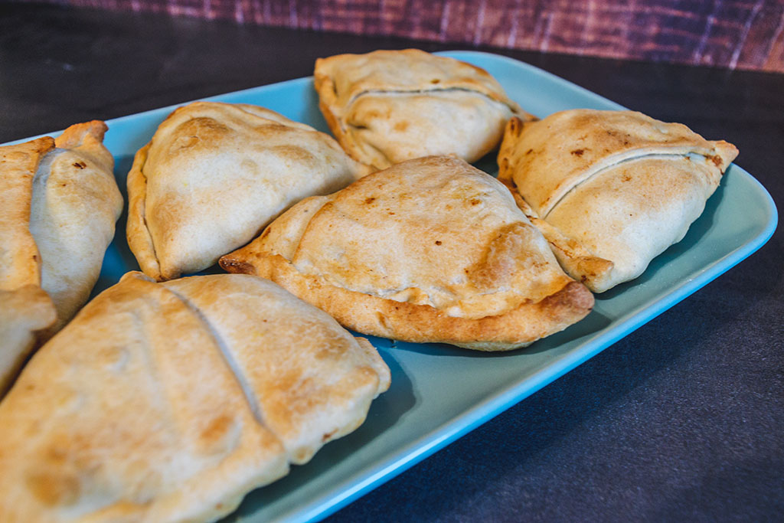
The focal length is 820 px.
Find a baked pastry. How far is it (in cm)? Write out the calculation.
Position in the image: (421, 259)
Opposite edges: (223, 256), (590, 294)
Span in the image = sqrt((590 - 223)^2 + (294 - 256)^2) = 369 px
Actual span: about 13.5 cm
Depth = focal length * actual span / span in the image = 820 * 13.5 / 369 = 30.0 cm
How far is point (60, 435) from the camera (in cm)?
23.1
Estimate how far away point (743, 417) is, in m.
0.301
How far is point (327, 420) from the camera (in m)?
0.252
